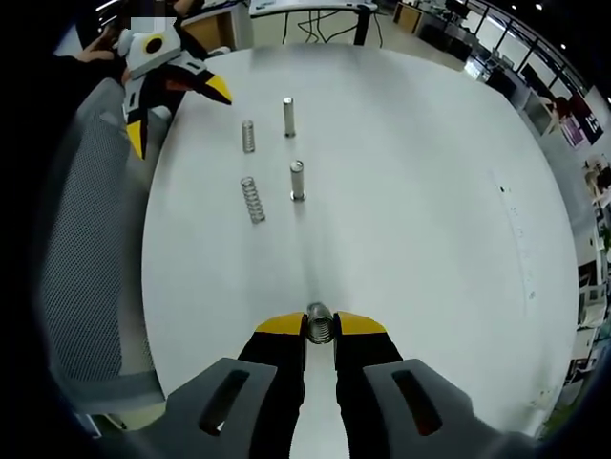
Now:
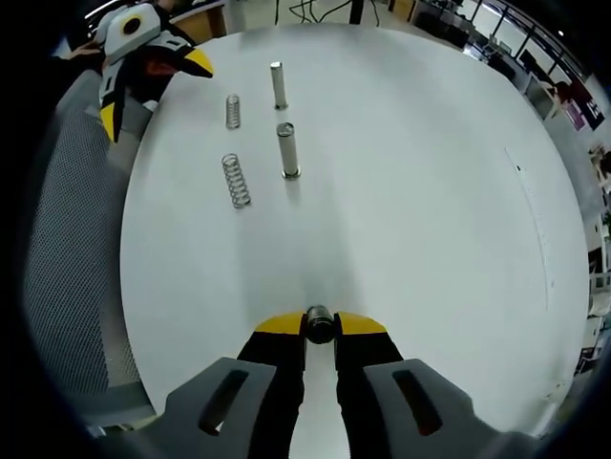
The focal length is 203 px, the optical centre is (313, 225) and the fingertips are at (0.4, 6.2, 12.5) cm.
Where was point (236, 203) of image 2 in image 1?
[254, 219]
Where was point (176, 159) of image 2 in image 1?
[196, 174]
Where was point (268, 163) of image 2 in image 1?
[279, 185]
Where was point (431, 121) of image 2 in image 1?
[422, 148]
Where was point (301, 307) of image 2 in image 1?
[302, 309]
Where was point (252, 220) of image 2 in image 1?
[265, 234]
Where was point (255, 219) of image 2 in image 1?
[267, 233]
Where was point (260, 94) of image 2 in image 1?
[271, 120]
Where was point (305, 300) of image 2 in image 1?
[307, 303]
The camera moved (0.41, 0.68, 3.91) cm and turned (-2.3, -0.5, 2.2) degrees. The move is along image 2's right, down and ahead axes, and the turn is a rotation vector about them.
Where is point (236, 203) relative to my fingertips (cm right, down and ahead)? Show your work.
Same point in image 1: (254, 219)
Lens distortion: too large to triangulate
Depth ~ 16.5 cm
Right of the camera ~ -6.6 cm
Down from the camera ~ -1.9 cm
From the fingertips = (right, down, depth) - fingertips = (-6.6, -1.9, 16.5) - (0.4, 6.2, 12.5) = (-7.0, -8.1, 4.0) cm
Would the fingertips close on that exact spot? no
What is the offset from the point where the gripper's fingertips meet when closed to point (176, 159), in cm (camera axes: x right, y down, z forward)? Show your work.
Same point in image 1: (196, 174)
Lens distortion: too large to triangulate
Depth ~ 18.1 cm
Right of the camera ~ -15.5 cm
Down from the camera ~ -7.5 cm
From the fingertips = (right, down, depth) - fingertips = (-15.5, -7.5, 18.1) - (0.4, 6.2, 12.5) = (-15.9, -13.7, 5.6) cm
Would the fingertips close on that exact spot? no
